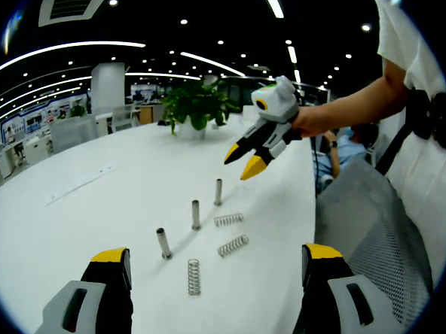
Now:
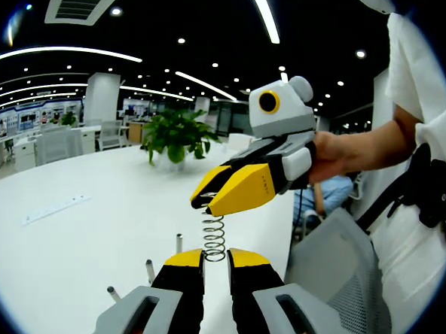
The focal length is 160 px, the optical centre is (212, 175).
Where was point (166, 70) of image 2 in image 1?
[171, 52]
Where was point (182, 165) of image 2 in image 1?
[203, 134]
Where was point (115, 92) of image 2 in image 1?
[121, 80]
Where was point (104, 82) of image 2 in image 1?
[108, 71]
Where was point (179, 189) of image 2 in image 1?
[205, 152]
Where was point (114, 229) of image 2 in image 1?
[148, 188]
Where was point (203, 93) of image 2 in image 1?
[210, 71]
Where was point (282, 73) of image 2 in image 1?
[289, 46]
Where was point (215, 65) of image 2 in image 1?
[220, 42]
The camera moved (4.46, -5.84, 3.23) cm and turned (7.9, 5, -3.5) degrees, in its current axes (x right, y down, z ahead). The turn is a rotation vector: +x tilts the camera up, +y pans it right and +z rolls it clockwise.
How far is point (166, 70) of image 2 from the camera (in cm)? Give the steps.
Match in image 1: (171, 52)
Lens distortion: too large to triangulate
Depth ≈ 443.2 cm
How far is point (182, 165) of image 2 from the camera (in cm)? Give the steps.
Match in image 1: (203, 134)
Lens distortion: small
With the camera's turn undone = (203, 134) rotated by (-7.9, -5, 3.5) degrees = (191, 156)
Disparity in x = 191 − 182 = 9 px, too small to triangulate
Depth ≈ 77.4 cm
